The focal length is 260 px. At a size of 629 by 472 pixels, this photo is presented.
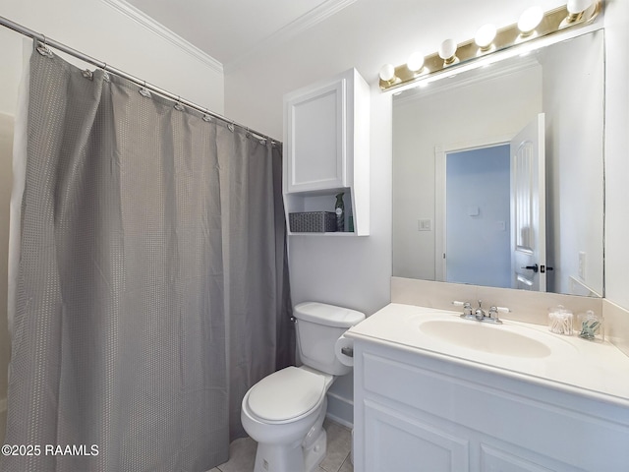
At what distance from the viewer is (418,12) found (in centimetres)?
135

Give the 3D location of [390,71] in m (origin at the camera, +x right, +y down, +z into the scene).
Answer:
(0.41, -0.89, 1.39)

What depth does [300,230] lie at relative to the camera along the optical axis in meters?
1.56

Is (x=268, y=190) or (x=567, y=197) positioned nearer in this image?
(x=567, y=197)

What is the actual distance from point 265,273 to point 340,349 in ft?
2.28

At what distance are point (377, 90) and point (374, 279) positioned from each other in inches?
43.1

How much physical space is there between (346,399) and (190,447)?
893mm

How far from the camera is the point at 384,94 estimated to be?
1460 mm

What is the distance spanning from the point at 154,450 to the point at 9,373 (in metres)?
0.66

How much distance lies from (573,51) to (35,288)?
2.21 meters

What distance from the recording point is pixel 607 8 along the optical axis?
0.97 meters

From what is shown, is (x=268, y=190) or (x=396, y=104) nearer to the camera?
(x=396, y=104)

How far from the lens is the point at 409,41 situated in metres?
1.39

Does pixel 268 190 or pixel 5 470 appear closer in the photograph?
pixel 5 470

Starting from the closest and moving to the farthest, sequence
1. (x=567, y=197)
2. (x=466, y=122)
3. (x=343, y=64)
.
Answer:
1. (x=567, y=197)
2. (x=466, y=122)
3. (x=343, y=64)

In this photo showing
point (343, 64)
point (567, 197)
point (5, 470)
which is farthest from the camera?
point (343, 64)

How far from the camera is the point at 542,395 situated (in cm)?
71

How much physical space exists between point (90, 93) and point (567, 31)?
1.92 metres

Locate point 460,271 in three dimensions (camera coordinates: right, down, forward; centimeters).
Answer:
(74, 18, 130)

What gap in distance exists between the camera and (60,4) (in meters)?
1.42

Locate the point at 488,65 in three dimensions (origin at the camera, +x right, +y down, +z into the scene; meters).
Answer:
(0.82, -0.80, 1.20)

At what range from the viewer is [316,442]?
138 cm

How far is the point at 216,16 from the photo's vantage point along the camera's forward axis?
1699mm
